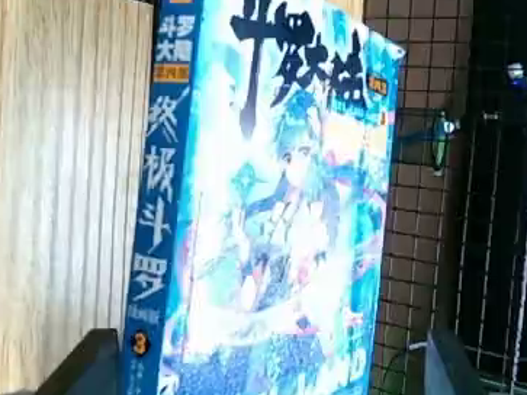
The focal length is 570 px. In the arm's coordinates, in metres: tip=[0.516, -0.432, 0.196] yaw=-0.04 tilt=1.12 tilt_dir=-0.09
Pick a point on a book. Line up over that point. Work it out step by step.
Book: at (254, 285)
Spot straight below the gripper: (211, 328)
Error right in the image ≈ 0.023 m
Error up in the image ≈ 0.006 m
Image right, in the arm's axes = (cos(yaw), sin(yaw)) = (cos(-0.04), sin(-0.04)) = (0.999, -0.040)
Image up, in the arm's axes = (-sin(yaw), cos(yaw)) = (0.040, 0.999)
Move = error right * image right + error up * image up = 0.023 * (0.999, -0.040) + 0.006 * (0.040, 0.999) = (0.023, 0.005) m
New position = tip + move = (0.516, -0.432) + (0.023, 0.005) = (0.539, -0.427) m
Length of the move = sqrt(0.023^2 + 0.005^2) = 0.024 m
Lined up already (within 0.02 m)? 0.024 >= 0.02, so no
